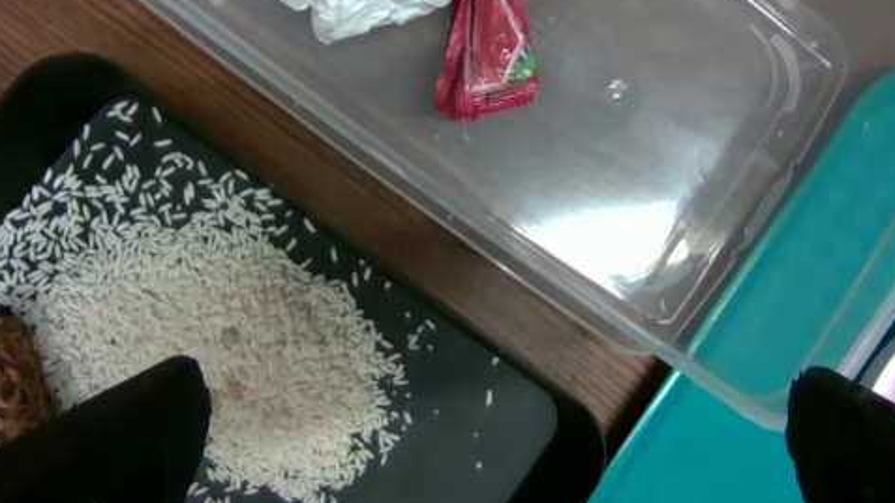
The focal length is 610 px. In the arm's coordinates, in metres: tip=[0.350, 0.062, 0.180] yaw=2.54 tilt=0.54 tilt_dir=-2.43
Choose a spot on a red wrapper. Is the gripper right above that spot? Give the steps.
Red wrapper: at (488, 74)
Spot straight below the gripper: (436, 278)
Error right in the image ~ 0.018 m
Error up in the image ~ 0.088 m
Image right, in the arm's axes = (cos(yaw), sin(yaw)) = (cos(2.54), sin(2.54)) = (-0.824, 0.566)
Image up, in the arm's axes = (-sin(yaw), cos(yaw)) = (-0.566, -0.824)
Move = error right * image right + error up * image up = 0.018 * (-0.824, 0.566) + 0.088 * (-0.566, -0.824) = (-0.065, -0.062) m
Target = tip + move = (0.350, 0.062) + (-0.065, -0.062) = (0.285, 0.000) m
Distance to move = sqrt((-0.065)**2 + (-0.062)**2) = 0.090 m
Lined up (within 0.02 m)? 0.090 >= 0.02, so no
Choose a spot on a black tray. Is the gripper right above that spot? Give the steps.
Black tray: at (68, 89)
Spot straight below the gripper: (436, 278)
Error right in the image ~ -0.148 m
Error up in the image ~ 0.077 m
Image right, in the arm's axes = (cos(yaw), sin(yaw)) = (cos(2.54), sin(2.54)) = (-0.824, 0.566)
Image up, in the arm's axes = (-sin(yaw), cos(yaw)) = (-0.566, -0.824)
Move = error right * image right + error up * image up = -0.148 * (-0.824, 0.566) + 0.077 * (-0.566, -0.824) = (0.078, -0.147) m
Target = tip + move = (0.350, 0.062) + (0.078, -0.147) = (0.428, -0.085) m
Distance to move = sqrt(0.078**2 + (-0.147)**2) = 0.166 m
Lined up (within 0.02 m)? 0.166 >= 0.02, so no
